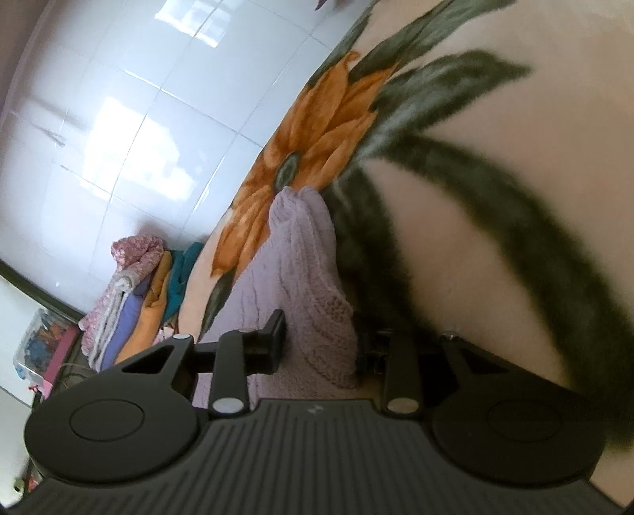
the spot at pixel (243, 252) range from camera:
19.6 inches
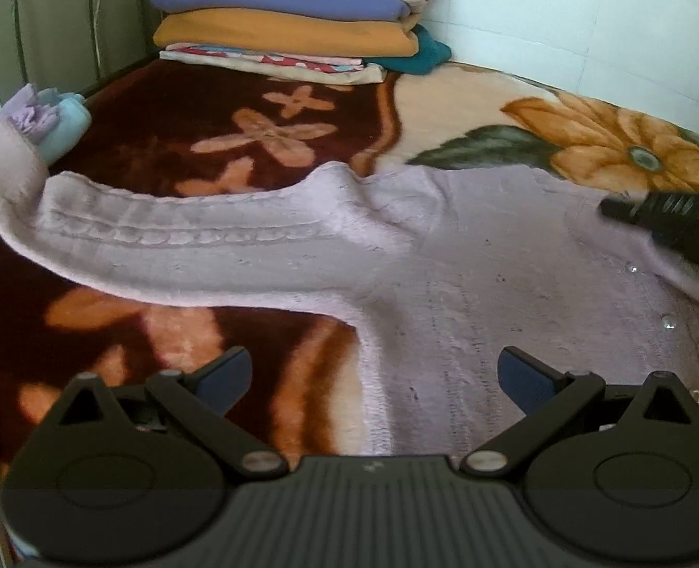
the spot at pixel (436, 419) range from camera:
7.5 inches
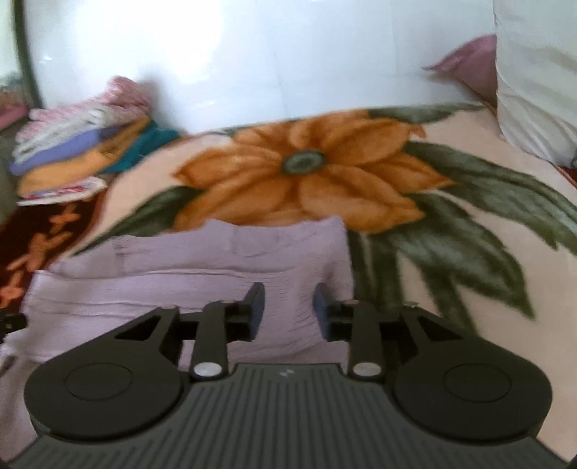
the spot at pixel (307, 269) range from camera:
8.8 inches
